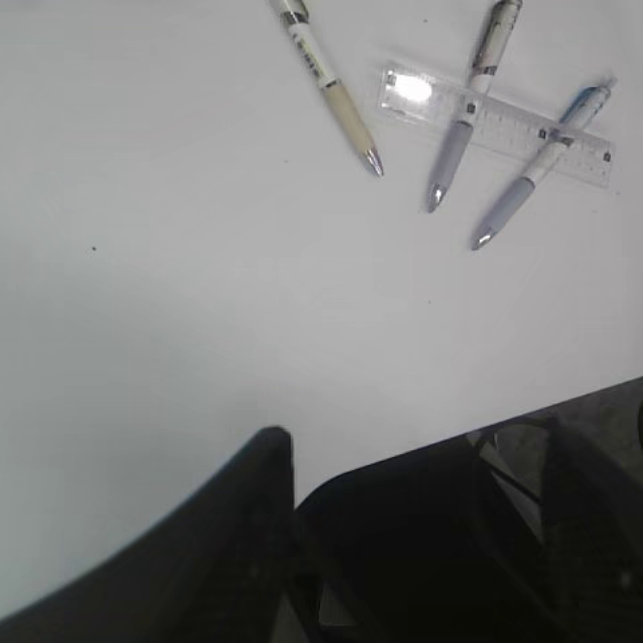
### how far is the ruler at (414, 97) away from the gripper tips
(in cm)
about 29.5 cm

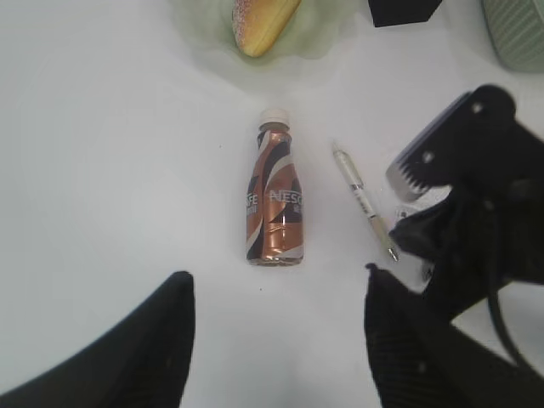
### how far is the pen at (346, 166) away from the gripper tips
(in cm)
about 36.3 cm

